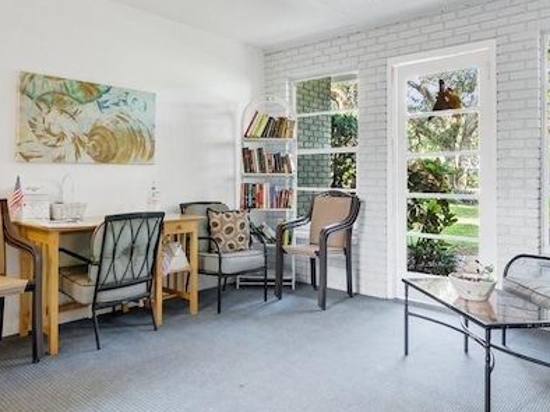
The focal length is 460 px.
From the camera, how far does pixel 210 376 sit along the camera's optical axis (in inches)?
111

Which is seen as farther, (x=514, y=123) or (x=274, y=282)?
(x=274, y=282)

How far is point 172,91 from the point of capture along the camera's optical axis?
14.7 ft

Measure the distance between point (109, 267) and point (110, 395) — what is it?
0.88m

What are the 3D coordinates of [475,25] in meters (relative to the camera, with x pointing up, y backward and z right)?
(1.55, -3.89, 1.72)

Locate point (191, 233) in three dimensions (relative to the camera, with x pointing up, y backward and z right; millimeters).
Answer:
(-231, -4004, -715)

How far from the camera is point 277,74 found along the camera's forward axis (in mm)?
5395

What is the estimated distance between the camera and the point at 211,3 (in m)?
3.93

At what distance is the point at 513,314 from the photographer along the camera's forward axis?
241 cm

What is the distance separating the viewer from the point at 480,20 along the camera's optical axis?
386 centimetres

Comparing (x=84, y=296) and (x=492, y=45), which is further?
(x=492, y=45)

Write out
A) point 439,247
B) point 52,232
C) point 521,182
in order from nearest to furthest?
point 52,232 < point 521,182 < point 439,247

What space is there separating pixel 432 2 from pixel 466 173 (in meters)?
1.53

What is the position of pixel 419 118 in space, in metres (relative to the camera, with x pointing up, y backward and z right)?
(0.85, -4.40, 1.38)

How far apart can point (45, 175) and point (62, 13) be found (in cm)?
130

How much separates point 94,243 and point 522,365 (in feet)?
9.38

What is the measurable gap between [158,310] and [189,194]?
54.5 inches

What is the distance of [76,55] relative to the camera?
3710mm

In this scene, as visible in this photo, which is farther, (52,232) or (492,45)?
(492,45)

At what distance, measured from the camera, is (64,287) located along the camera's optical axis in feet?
11.1

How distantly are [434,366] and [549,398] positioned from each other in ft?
2.02

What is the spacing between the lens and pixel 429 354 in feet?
10.4

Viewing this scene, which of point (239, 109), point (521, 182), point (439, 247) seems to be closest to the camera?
point (521, 182)
